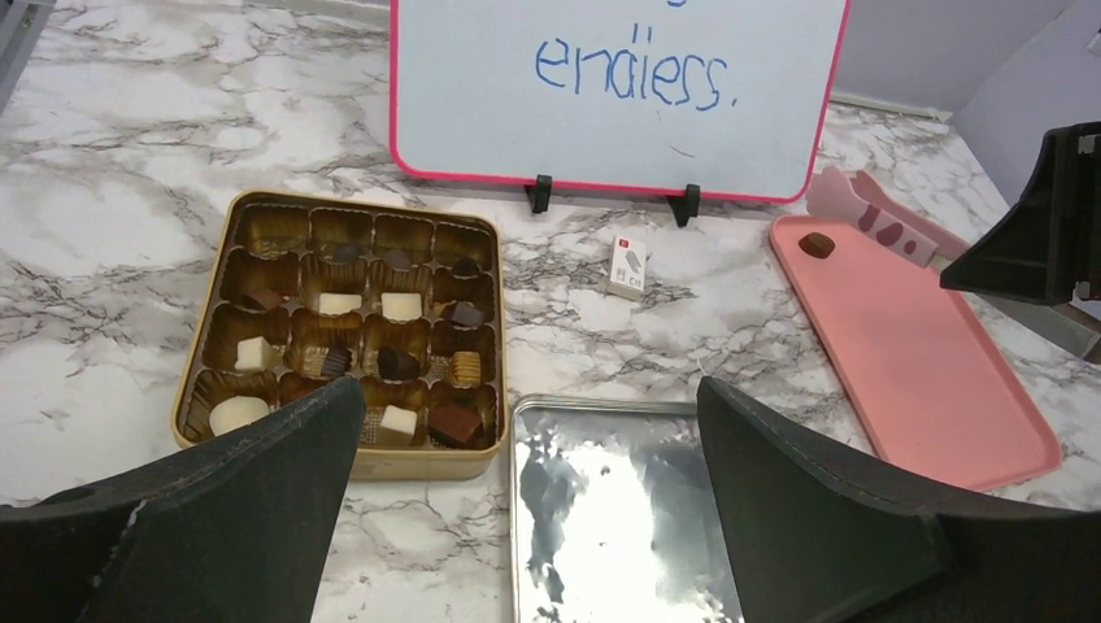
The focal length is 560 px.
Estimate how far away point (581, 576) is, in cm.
36.3
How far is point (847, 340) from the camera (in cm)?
54.2
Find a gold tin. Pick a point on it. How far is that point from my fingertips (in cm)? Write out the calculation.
Where the fingertips would meet: at (528, 389), depth ~ 14.9 cm
Gold tin: at (288, 230), depth ~ 39.4 cm
Forward = object depth - fingertip depth = 39.4 - 14.9 = 24.5 cm
Right of the fingertips ~ -18.1 cm
Down from the fingertips ~ -8.1 cm
Total distance = sqrt(forward**2 + right**2 + down**2) = sqrt(24.5**2 + (-18.1)**2 + (-8.1)**2) = 31.5 cm
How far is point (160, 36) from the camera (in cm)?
49.2
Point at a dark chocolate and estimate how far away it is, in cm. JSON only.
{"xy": [338, 357], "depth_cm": 35.7}
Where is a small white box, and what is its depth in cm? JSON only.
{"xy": [629, 249], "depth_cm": 50.1}
